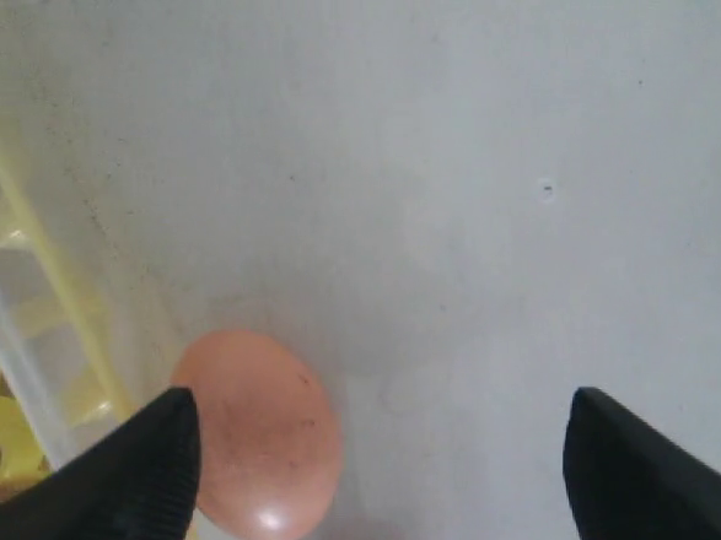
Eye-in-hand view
The egg located at (265, 442) is on the left or the right of the end effector? left
Estimate the camera's range to the egg located at (265, 442). (Unit: centimeters) Round it. 14 cm
Looking at this wrist-camera photo, should the end effector go up or down to be pointed right at the egg located at (265, 442)? down
